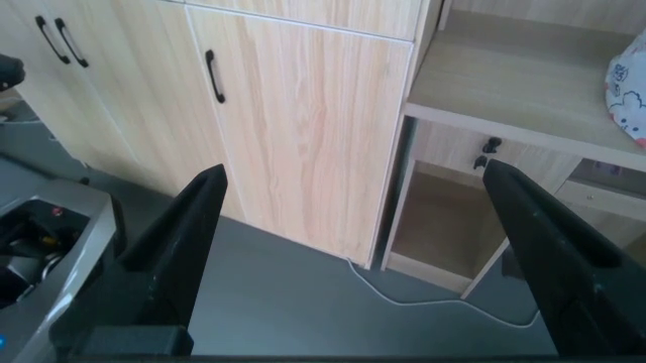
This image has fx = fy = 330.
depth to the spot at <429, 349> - 99.4 centimetres
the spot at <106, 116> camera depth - 106.2 centimetres
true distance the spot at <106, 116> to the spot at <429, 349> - 123.9 centimetres
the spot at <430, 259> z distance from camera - 106.3 centimetres
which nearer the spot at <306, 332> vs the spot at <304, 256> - The spot at <306, 332>
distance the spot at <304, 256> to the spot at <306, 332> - 25.7 centimetres
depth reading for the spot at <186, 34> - 69.8 centimetres
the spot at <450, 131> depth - 64.4 centimetres
